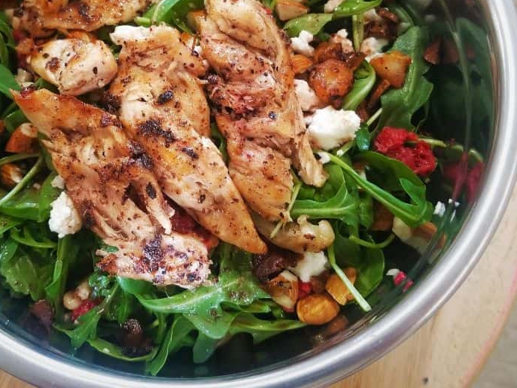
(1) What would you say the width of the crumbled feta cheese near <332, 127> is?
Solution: 1.5 cm.
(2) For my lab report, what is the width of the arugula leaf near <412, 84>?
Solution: 1.8 cm.
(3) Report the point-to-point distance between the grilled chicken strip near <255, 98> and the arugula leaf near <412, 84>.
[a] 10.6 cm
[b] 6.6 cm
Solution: b
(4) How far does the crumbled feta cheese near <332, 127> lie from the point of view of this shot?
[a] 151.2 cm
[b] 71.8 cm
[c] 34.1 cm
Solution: c
